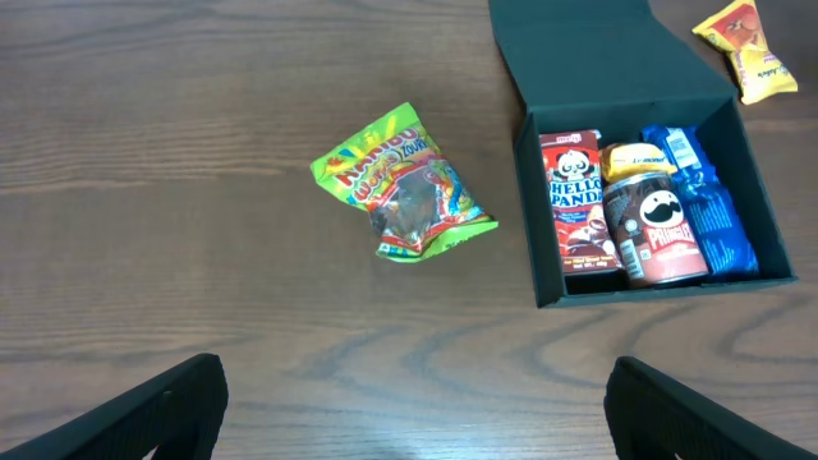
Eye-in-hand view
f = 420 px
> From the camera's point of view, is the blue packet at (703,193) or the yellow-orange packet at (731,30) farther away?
My answer is the yellow-orange packet.
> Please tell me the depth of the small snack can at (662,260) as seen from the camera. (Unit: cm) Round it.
Maybe 36 cm.
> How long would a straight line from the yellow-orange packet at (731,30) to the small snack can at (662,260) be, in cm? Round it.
Approximately 31 cm.
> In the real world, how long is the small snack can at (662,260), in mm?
My estimate is 103 mm.
